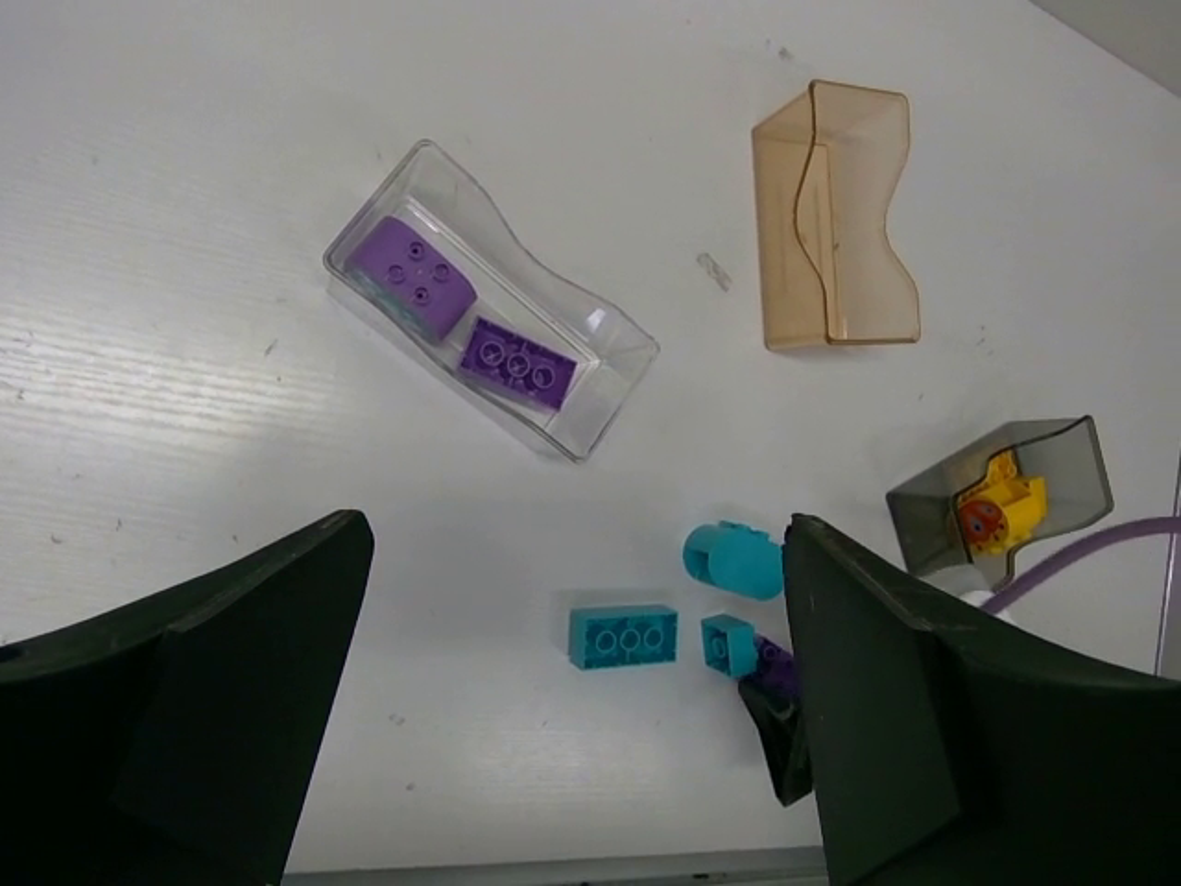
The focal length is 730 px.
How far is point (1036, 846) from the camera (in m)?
0.057
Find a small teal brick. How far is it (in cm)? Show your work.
Position in the image: (609, 635)
Edge pixels: (568, 639), (675, 634)
Span in pixels = √((675 - 568)² + (639 - 634)²) = 107 px
True span ≈ 6.8 cm
Depth = focal length · true span / span in pixels = 730 · 6.8 / 107 = 46.4 cm
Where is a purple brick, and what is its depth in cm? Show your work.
Position in the image: (399, 263)
Edge pixels: (368, 236), (459, 318)
Span in pixels = √((459 - 368)² + (318 - 236)²) = 122 px
True span ≈ 6.0 cm
Depth = focal length · true span / span in pixels = 730 · 6.0 / 122 = 35.9 cm
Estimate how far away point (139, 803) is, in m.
0.083
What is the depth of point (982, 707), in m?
0.060
